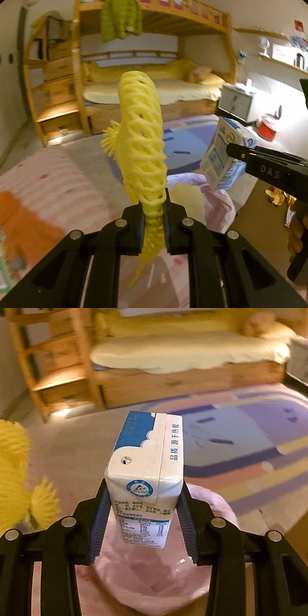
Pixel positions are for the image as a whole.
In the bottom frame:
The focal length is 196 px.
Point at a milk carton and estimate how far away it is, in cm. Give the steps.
Position in the image: (146, 475)
Opposite edges: (104, 474), (183, 483)
Size in the image = sqrt((183 - 104)^2 + (483 - 474)^2) = 80 px
True size: about 4.0 cm
Distance = focal length * true size / size in the image = 196 * 4.0 / 80 = 9.8 cm
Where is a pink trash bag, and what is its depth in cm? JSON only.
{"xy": [156, 579], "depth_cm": 30.4}
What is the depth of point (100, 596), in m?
0.24
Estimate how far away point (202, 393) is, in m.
1.33
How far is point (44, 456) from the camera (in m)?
1.02
